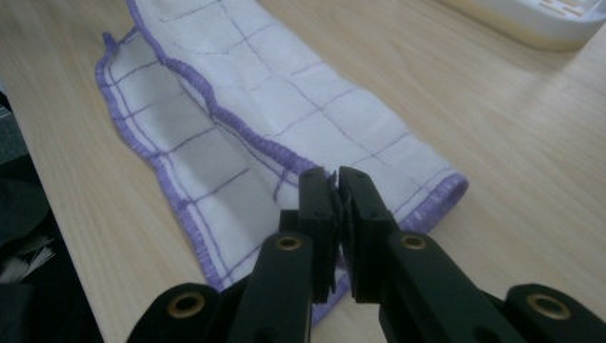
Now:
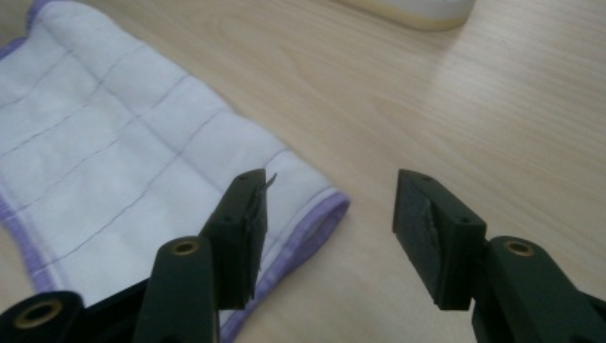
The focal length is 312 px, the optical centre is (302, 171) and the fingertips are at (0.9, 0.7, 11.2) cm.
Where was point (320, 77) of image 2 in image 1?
[429, 78]
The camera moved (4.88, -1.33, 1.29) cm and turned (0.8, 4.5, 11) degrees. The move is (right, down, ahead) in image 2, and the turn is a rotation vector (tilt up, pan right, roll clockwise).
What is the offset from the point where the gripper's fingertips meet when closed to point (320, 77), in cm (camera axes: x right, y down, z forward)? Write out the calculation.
Same point in image 1: (429, 78)
Lens distortion: small
Corrected for the turn = (429, 78) rotated by (-0.8, -4.5, -11) degrees = (382, 66)
Disparity in x = 382 - 320 = 62 px
Pixels from centre = 382 - 302 = 80 px
Depth = (focal length * move right - pixels from centre * move ahead) / disparity = (312 * 4.88 - 80 * 1.29) / 62 = (1522.56 - 103.2) / 62 = 1419.36 / 62 = 22.9 cm
Right of the camera = (x - centre x) * depth / focal length = (320 - 302) * 22.9 / 312 = 1.3 cm
Down from the camera = (y - centre y) * depth / focal length = (77 - 171) * 22.9 / 312 = -6.9 cm
From the fingertips = (right, down, depth) - fingertips = (1.3, -6.9, 22.9) - (0.9, 0.7, 11.2) = (0.4, -7.6, 11.7) cm
Between the fingers? no
